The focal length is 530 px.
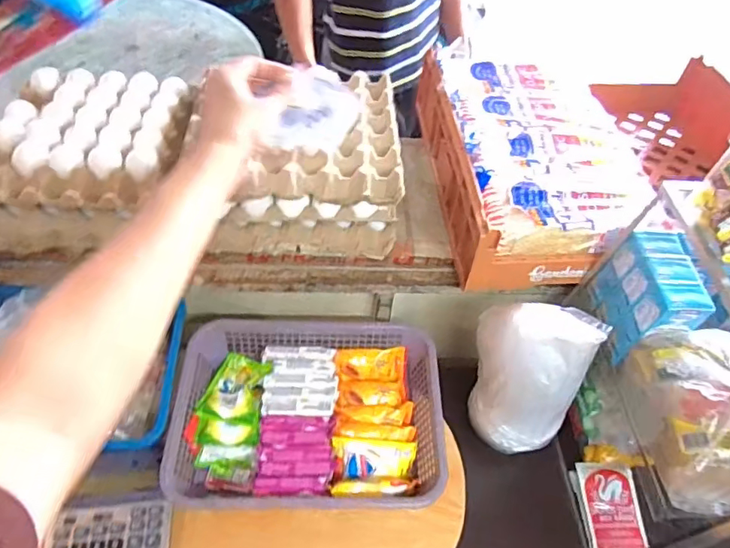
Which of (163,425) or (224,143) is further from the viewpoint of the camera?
(163,425)

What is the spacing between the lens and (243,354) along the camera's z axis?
809 millimetres

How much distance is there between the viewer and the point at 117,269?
0.358m

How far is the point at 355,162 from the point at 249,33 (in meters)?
1.099

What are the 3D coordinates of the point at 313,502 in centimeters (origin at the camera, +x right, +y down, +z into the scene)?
(-6.3, 28.2, 65.6)

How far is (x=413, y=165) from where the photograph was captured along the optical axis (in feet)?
3.052

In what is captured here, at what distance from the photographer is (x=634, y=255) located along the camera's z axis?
633 millimetres

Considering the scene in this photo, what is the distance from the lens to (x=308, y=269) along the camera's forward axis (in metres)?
0.793

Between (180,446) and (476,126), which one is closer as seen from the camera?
(180,446)

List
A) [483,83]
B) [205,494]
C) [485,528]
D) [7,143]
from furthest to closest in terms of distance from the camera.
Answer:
1. [483,83]
2. [485,528]
3. [7,143]
4. [205,494]

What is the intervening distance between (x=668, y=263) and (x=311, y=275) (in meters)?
0.466

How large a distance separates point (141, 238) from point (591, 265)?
1.900ft

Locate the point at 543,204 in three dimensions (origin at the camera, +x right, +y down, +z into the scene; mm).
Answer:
(236, -92, 703)

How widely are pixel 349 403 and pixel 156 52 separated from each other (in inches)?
46.88

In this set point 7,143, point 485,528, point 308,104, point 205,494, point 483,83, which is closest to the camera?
point 308,104

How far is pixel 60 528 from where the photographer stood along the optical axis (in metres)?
0.652

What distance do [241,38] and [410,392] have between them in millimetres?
1273

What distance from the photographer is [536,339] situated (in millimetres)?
634

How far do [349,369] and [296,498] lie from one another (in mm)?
202

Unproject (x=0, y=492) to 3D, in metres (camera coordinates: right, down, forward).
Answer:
(-0.167, 0.100, 0.243)

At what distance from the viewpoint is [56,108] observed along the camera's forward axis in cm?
77.5

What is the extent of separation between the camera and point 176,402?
0.701m

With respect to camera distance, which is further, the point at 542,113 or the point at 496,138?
the point at 542,113
